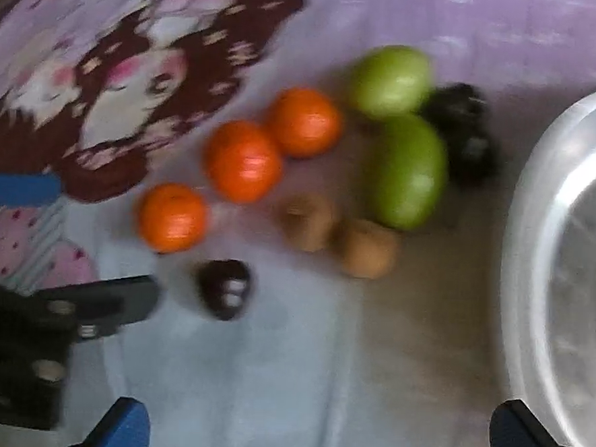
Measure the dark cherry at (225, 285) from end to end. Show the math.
Real size ≈ 2.7 cm
Opposite edges: (219, 260), (234, 318)
Size in pixels = √((234 − 219)² + (318 − 260)²) = 60 px
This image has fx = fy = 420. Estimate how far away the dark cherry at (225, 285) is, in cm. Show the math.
Depth = focal length × real size ÷ size in pixels = 420 × 2.7 ÷ 60 = 18.9 cm
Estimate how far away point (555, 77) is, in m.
0.189
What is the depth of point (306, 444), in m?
0.171
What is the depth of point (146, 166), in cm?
23.0
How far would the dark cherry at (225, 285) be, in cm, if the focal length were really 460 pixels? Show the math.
Depth = focal length × real size ÷ size in pixels = 460 × 2.7 ÷ 60 = 20.7 cm
